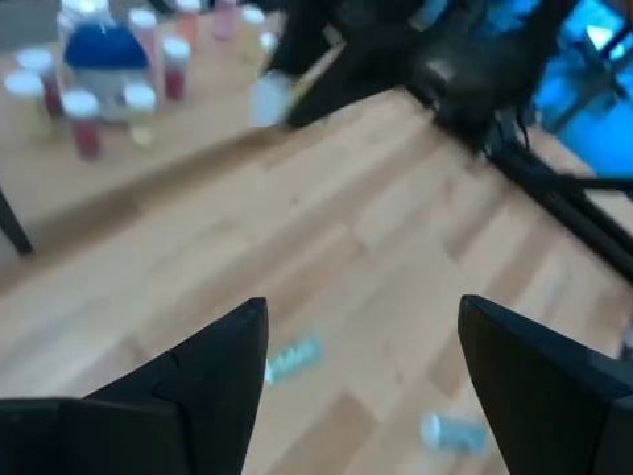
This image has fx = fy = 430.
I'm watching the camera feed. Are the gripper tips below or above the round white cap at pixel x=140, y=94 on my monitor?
below

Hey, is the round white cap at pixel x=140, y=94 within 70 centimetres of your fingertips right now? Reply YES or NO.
YES

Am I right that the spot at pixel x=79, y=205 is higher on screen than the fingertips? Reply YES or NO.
YES

